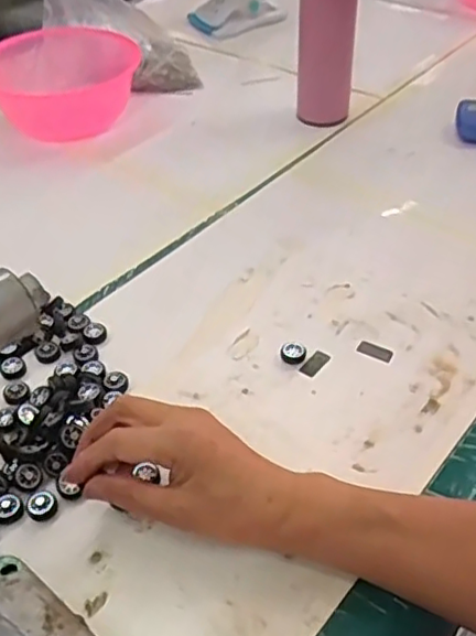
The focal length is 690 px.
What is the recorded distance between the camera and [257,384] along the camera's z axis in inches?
20.95

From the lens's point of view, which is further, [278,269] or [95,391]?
[278,269]

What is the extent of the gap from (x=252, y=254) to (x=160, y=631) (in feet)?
1.145

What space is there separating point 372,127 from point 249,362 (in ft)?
1.339

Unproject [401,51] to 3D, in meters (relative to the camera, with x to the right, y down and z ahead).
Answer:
(0.286, -0.465, 1.238)

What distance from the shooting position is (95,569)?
42.1 centimetres

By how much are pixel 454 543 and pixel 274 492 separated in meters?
0.103

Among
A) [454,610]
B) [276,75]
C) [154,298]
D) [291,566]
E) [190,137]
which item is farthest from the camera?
[276,75]

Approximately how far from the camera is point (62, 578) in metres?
0.417

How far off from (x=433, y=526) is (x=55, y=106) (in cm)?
67.4

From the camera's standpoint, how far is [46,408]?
0.499 meters

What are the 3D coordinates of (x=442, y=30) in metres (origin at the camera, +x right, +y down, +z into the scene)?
(0.334, -0.469, 1.160)

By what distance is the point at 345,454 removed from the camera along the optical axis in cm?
48.4

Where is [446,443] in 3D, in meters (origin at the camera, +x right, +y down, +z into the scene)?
(0.148, 0.089, 0.489)

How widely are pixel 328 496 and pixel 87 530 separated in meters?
0.158

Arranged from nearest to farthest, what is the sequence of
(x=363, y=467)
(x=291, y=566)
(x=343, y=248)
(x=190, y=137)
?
1. (x=291, y=566)
2. (x=363, y=467)
3. (x=343, y=248)
4. (x=190, y=137)

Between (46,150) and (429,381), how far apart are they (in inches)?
21.01

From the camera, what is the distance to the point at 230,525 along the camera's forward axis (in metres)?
0.400

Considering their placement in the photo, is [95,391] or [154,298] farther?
[154,298]

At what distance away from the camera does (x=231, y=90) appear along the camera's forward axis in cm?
91.9

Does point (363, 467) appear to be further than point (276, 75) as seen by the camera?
No

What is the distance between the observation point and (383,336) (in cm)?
57.1

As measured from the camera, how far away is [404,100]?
88.3cm
